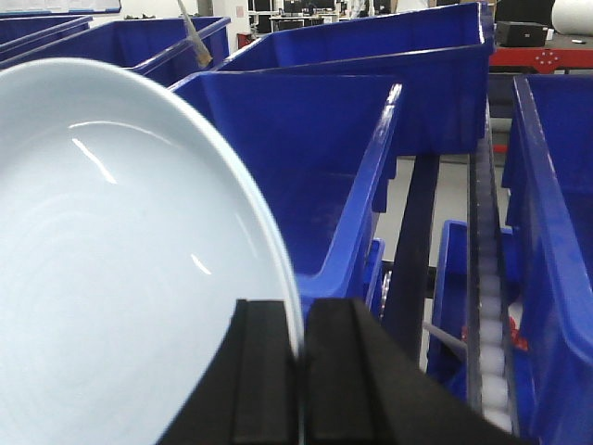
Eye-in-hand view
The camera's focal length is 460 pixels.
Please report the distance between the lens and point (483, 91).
Somewhere near 68 centimeters.

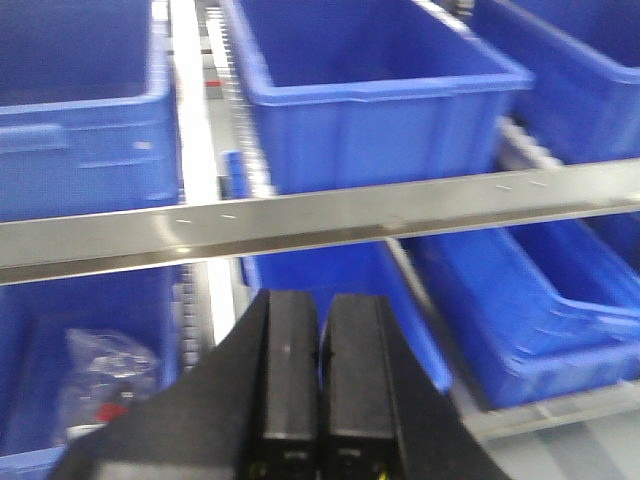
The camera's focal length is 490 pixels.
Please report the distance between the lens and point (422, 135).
Somewhere near 66 centimeters.

